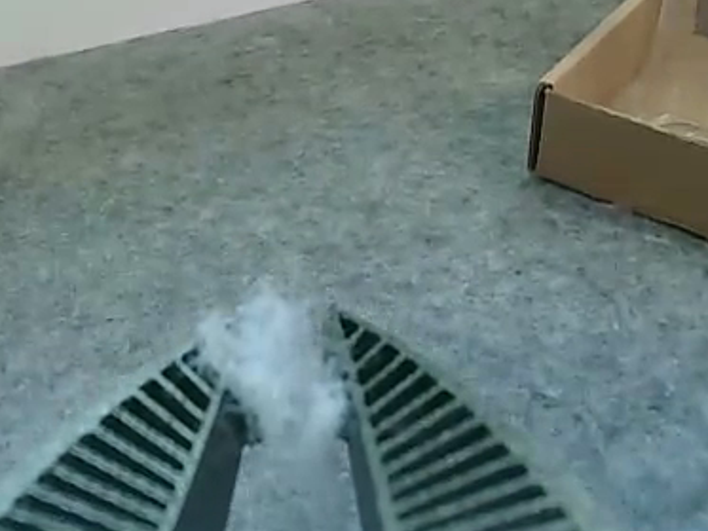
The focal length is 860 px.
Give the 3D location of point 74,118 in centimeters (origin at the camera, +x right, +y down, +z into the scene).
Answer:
(-13.1, -6.9, 39.3)

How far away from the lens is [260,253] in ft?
1.039

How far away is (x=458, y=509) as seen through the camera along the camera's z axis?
0.309 feet

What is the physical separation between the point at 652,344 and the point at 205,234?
0.161 m

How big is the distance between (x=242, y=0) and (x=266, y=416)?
0.383m

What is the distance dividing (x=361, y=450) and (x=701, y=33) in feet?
0.862

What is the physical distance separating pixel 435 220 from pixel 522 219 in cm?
3.2

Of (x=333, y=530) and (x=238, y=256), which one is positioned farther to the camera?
(x=238, y=256)

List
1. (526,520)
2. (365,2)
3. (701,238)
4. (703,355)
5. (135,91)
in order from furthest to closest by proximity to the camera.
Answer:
(365,2), (135,91), (701,238), (703,355), (526,520)

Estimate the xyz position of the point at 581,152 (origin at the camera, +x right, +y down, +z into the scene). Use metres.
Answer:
(0.083, -0.042, 0.319)

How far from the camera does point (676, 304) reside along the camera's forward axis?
29.0 centimetres

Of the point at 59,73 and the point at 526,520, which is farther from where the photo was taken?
the point at 59,73

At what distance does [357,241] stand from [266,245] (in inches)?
1.34

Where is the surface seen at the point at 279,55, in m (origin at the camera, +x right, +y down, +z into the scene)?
(-0.038, -0.107, 0.430)

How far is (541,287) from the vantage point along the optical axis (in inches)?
11.74

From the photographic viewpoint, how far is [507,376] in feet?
0.885

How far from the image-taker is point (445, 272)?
0.305 m

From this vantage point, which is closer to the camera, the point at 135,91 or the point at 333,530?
the point at 333,530

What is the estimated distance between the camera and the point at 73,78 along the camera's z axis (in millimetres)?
422

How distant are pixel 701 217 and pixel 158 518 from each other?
25.8 centimetres

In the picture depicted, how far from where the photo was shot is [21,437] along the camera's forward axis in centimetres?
25.7

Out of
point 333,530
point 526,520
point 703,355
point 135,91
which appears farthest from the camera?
point 135,91

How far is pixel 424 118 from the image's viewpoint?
1.249 feet
